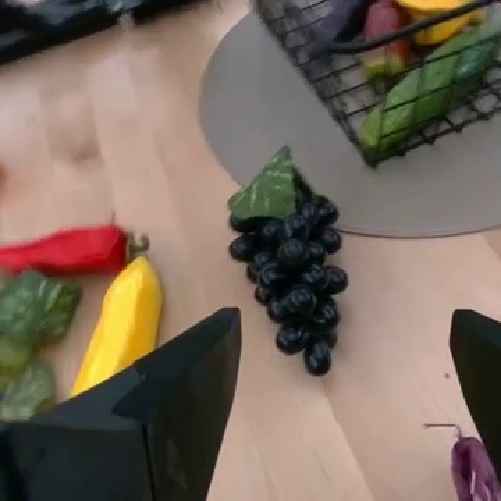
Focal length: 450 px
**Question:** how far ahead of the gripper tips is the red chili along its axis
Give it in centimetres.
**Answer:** 19.3 cm.

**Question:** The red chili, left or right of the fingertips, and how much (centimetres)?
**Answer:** 16.6 cm to the left.

